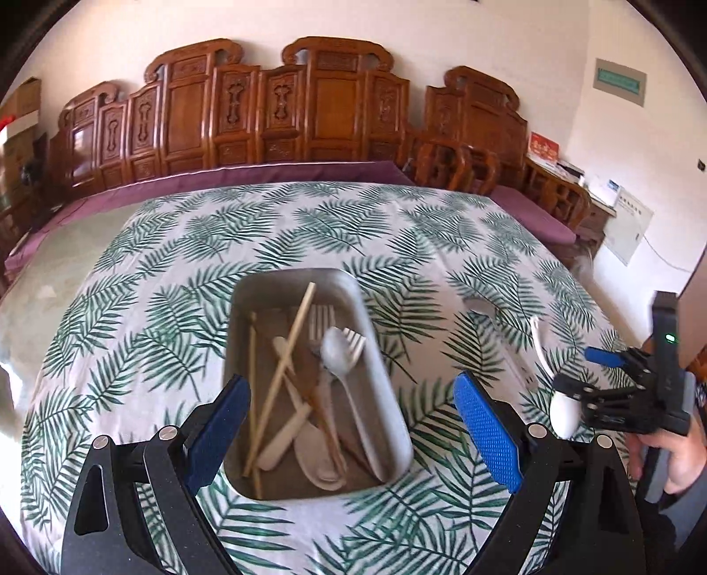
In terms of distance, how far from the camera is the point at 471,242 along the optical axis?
1.553ft

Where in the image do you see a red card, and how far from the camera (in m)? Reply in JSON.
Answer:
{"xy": [544, 147], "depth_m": 1.198}

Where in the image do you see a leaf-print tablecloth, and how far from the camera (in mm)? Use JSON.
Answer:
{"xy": [177, 318], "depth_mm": 269}

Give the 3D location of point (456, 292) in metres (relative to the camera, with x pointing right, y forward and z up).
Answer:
(0.142, 0.356, 0.012)

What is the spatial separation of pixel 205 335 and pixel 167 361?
51 millimetres

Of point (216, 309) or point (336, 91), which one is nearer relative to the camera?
point (216, 309)

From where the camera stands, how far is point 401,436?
0.546 feet

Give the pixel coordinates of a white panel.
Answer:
(627, 224)

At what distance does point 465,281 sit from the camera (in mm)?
380

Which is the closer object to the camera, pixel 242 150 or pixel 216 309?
pixel 216 309

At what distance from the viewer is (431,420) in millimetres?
222

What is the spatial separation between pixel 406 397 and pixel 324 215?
359 mm

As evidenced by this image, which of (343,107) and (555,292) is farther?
(343,107)

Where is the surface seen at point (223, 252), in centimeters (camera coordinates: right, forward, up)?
(-19.2, 36.7, 7.2)

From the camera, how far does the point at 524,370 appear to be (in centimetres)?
26.8

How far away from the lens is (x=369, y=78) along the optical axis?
0.932 m

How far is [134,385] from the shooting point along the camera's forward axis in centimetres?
19.8

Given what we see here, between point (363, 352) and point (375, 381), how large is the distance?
0.123 ft

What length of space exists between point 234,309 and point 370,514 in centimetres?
20.8

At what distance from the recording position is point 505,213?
2.115 ft
